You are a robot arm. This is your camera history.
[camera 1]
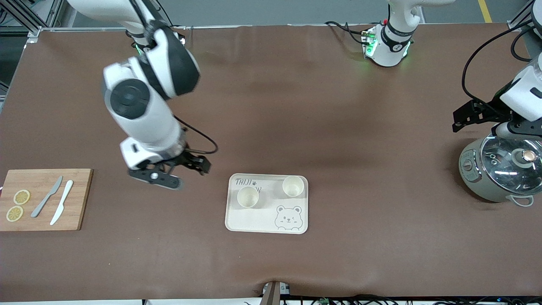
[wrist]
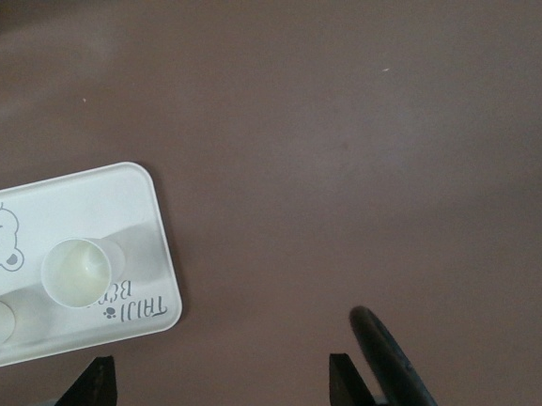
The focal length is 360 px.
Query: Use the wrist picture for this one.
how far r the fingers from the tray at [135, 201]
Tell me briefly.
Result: Around 33.9 cm to the tray at [135, 201].
